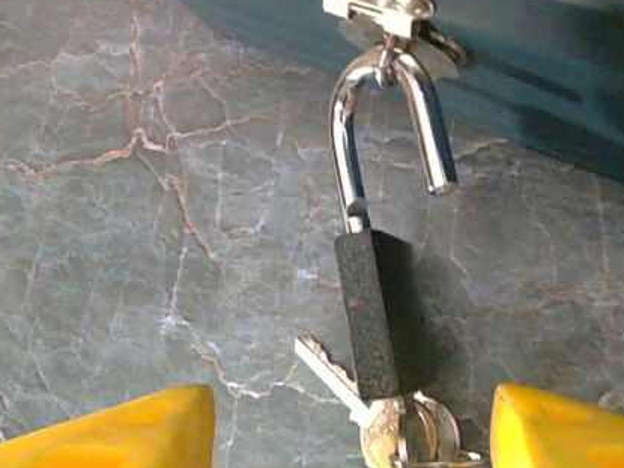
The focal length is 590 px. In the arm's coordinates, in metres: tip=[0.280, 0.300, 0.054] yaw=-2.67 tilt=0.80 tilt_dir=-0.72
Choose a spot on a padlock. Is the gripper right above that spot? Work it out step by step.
Padlock: at (372, 304)
Where the gripper would land: (384, 406)
Error right in the picture: about -0.001 m
Error up in the picture: about 0.018 m
Picture right, in the arm's axes = (cos(yaw), sin(yaw)) = (cos(-2.67), sin(-2.67)) = (-0.891, -0.454)
Picture up, in the arm's axes = (-sin(yaw), cos(yaw)) = (0.454, -0.891)
Move = error right * picture right + error up * picture up = -0.001 * (-0.891, -0.454) + 0.018 * (0.454, -0.891) = (0.009, -0.016) m
New position = tip + move = (0.280, 0.300) + (0.009, -0.016) = (0.289, 0.284) m
Length of the move = sqrt(0.009^2 + (-0.016)^2) = 0.018 m
Lined up (within 0.02 m)? 0.018 < 0.02, so yes
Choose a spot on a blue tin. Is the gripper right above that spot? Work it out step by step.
Blue tin: at (587, 92)
Where the gripper would land: (384, 406)
Error right in the picture: about 0.039 m
Error up in the picture: about 0.045 m
Picture right, in the arm's axes = (cos(yaw), sin(yaw)) = (cos(-2.67), sin(-2.67)) = (-0.891, -0.454)
Picture up, in the arm's axes = (-sin(yaw), cos(yaw)) = (0.454, -0.891)
Move = error right * picture right + error up * picture up = 0.039 * (-0.891, -0.454) + 0.045 * (0.454, -0.891) = (-0.014, -0.058) m
New position = tip + move = (0.280, 0.300) + (-0.014, -0.058) = (0.266, 0.242) m
Length of the move = sqrt((-0.014)^2 + (-0.058)^2) = 0.060 m
Lined up (within 0.02 m)? 0.060 >= 0.02, so no
